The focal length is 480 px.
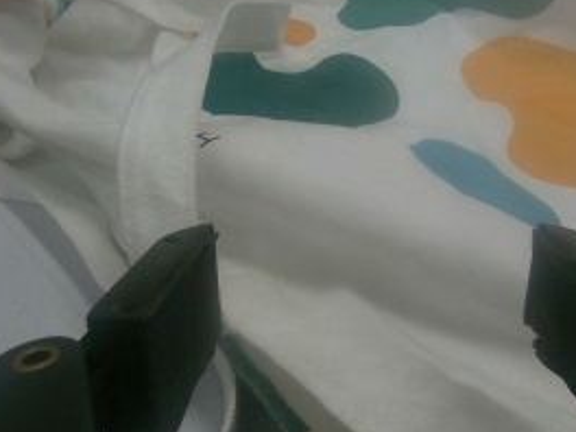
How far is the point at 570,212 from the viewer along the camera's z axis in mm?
194

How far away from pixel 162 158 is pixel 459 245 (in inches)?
3.53

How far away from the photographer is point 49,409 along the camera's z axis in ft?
0.19

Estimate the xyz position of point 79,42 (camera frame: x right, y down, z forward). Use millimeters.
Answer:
(-121, -102, 292)

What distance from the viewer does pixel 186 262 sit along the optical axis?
3.31 inches

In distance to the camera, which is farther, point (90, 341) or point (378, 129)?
point (378, 129)

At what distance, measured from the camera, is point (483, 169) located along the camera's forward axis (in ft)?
0.68

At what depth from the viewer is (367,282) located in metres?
0.15

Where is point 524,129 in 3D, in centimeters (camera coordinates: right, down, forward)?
(12.3, -4.5, 23.7)

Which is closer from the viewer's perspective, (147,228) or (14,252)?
(147,228)

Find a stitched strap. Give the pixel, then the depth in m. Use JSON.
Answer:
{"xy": [160, 132], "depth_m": 0.138}

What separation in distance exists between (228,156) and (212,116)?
77 millimetres

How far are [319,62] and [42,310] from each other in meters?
0.18

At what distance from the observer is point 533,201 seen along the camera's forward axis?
0.648ft

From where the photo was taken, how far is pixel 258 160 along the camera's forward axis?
0.16 m

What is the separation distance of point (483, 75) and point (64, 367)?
272 mm

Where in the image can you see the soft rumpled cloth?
(382, 328)

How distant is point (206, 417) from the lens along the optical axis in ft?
0.49

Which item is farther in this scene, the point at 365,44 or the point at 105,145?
the point at 365,44
